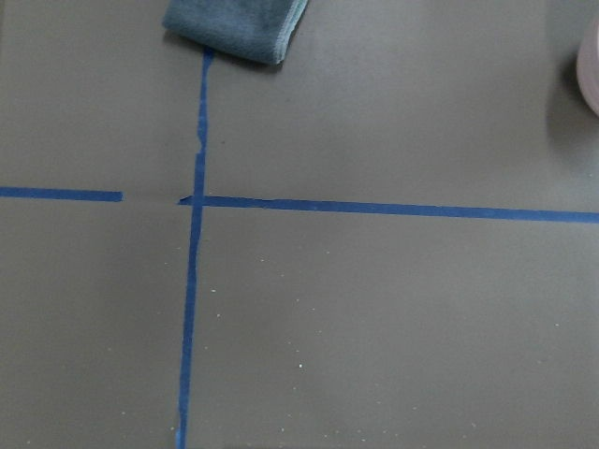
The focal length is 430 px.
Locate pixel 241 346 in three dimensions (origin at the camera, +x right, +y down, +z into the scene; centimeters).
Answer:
(-5.7, 11.7, 41.0)

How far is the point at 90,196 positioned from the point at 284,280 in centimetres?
20.2

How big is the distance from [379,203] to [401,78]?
12.5 cm

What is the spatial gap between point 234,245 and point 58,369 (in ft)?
0.664

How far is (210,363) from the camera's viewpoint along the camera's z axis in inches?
16.12

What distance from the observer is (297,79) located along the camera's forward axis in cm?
42.0

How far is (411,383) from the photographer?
41.0 cm

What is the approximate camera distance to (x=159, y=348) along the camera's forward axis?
410 mm

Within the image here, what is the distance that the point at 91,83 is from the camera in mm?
418

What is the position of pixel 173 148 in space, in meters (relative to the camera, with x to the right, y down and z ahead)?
(-0.122, -0.072, 0.416)

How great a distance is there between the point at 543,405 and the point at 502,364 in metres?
0.056

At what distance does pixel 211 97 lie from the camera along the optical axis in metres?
0.418

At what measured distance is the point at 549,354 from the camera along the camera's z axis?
41.3 centimetres

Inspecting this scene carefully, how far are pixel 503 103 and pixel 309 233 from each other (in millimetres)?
228

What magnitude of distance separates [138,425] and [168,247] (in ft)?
0.555

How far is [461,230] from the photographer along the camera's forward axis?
0.417m

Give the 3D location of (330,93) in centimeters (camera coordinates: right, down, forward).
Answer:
(2.9, -12.6, 42.0)

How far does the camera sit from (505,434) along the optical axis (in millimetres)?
409
